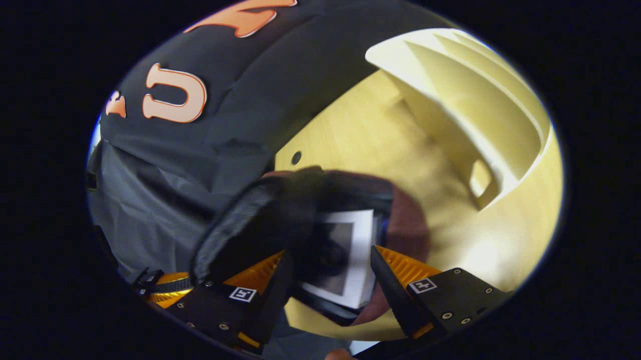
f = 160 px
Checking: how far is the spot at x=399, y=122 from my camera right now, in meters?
0.289 meters
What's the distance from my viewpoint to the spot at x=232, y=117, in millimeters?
435 millimeters
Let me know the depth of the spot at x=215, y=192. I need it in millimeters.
559 millimeters
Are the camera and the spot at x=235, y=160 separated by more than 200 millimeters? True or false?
true
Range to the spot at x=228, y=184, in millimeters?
593 millimeters
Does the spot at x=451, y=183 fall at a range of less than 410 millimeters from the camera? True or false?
true
